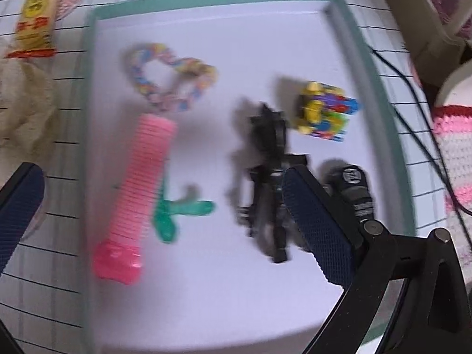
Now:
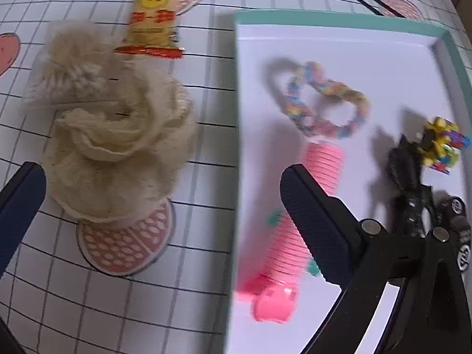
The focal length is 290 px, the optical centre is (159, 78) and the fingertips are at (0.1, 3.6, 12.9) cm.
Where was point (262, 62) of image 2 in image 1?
[120, 50]
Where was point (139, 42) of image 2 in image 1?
[22, 47]
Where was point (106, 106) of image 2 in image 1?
out of view
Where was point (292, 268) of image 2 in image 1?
[132, 233]
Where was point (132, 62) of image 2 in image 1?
[5, 65]
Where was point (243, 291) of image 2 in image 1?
[95, 254]
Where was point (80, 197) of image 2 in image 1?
out of view
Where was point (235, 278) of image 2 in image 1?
[87, 242]
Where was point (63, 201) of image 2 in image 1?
out of view
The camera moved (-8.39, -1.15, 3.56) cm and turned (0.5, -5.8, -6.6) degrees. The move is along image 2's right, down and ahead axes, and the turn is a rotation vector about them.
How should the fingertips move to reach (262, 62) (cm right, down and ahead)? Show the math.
In image 1: (120, 50)
Lens distortion: small
Without the rotation = (120, 50) rotated by (-0.5, 5.8, 6.6) degrees = (153, 50)
Shift in x = 153 - 262 = -109 px
Pixels from centre = 153 - 159 = -6 px
Depth = (focal length · move right - pixels from centre · move ahead) / shift = (290 · (-8.39) - (-6) · 3.56) / (-109) = (-2433.1 - (-21.36)) / (-109) = -2411.74 / (-109) = 22.1 cm
Right of the camera ≈ 8.2 cm
Down from the camera ≈ -1.3 cm
Offset = (right, down, depth) - fingertips = (8.2, -1.3, 22.1) - (0.1, 3.6, 12.9) = (8.1, -4.9, 9.2) cm
Between the fingers? no
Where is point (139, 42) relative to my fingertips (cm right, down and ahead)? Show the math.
In image 1: (22, 47)
Lens distortion: too large to triangulate
Depth by eye ≈ 22.8 cm
Right of the camera = (x - centre x) · depth / focal length = (139 - 159) · 22.8 / 290 = -1.6 cm
Down from the camera = (y - centre y) · depth / focal length = (42 - 78) · 22.8 / 290 = -2.8 cm
Offset = (right, down, depth) - fingertips = (-1.6, -2.8, 22.8) - (0.1, 3.6, 12.9) = (-1.7, -6.4, 9.9) cm
Between the fingers? no
